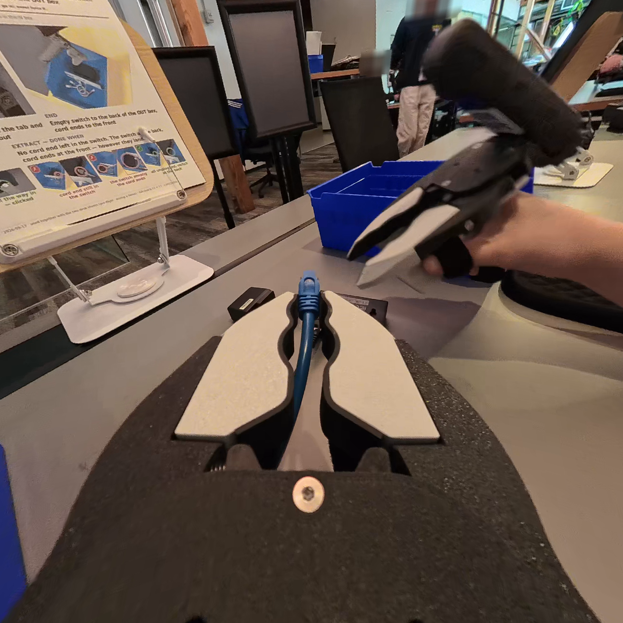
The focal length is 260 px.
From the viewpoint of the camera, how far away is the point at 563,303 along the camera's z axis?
273 mm

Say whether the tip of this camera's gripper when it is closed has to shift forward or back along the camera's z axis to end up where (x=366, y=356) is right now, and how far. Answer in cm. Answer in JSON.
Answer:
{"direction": "back", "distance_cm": 5.7}

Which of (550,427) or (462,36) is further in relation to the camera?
(550,427)

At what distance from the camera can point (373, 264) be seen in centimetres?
21.6

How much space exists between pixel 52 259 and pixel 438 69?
1.431 ft

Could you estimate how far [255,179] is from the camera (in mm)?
4425

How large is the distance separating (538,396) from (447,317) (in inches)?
4.40

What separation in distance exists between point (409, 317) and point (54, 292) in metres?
2.961

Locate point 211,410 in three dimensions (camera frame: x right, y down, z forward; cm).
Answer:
(-2.6, 2.6, 6.9)

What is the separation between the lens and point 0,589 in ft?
0.486

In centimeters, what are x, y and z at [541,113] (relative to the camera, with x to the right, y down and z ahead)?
(14.7, -12.7, 16.8)

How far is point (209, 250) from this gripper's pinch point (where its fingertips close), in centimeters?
48.2

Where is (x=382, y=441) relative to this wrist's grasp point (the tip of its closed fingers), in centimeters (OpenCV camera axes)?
(1.8, 3.9, -8.1)

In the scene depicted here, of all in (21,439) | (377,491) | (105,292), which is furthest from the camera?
(105,292)

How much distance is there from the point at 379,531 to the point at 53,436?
34.1 centimetres

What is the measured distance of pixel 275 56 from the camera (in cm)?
77.9

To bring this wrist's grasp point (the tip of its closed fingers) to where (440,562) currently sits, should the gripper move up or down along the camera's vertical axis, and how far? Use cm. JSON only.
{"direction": "down", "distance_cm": 4.8}

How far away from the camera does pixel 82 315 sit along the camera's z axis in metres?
0.412

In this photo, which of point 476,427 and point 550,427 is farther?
point 550,427

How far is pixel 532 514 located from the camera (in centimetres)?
5.1

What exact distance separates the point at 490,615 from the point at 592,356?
30.6 cm

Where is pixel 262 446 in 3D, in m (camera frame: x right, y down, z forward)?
(-0.013, 0.037, 0.071)

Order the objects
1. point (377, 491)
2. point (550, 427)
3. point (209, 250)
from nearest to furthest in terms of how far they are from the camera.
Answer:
point (377, 491) → point (550, 427) → point (209, 250)

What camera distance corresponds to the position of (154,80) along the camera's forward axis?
0.358 m

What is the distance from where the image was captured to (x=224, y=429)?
0.064m

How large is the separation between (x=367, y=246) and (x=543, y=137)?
14.3cm

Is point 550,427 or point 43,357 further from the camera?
point 43,357
